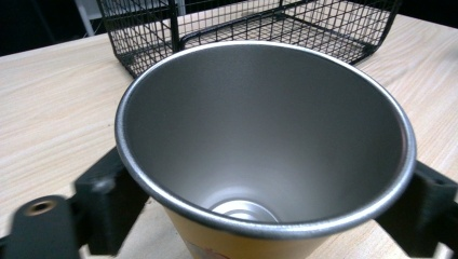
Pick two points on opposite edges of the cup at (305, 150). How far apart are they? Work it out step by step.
Physical span ~ 7.1 cm
Endpoints: (118, 150), (415, 150)
Span in pixels = 415 - 118 = 297 px
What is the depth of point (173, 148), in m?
0.095
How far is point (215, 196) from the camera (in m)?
0.134
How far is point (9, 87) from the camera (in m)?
0.274
